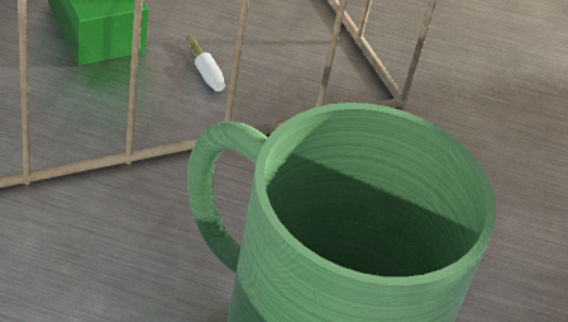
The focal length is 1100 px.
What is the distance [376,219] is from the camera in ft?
1.379

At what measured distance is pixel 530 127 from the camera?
547mm

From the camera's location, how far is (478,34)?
59.1cm

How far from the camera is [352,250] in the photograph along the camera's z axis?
436mm

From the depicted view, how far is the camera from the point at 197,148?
0.404 m

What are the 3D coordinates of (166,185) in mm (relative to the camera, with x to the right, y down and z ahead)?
(-52, 11, 486)

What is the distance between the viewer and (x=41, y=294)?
43.7 cm

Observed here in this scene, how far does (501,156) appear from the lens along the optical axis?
1.739ft

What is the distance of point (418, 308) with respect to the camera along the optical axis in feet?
1.127

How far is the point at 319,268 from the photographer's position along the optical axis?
33.3 cm
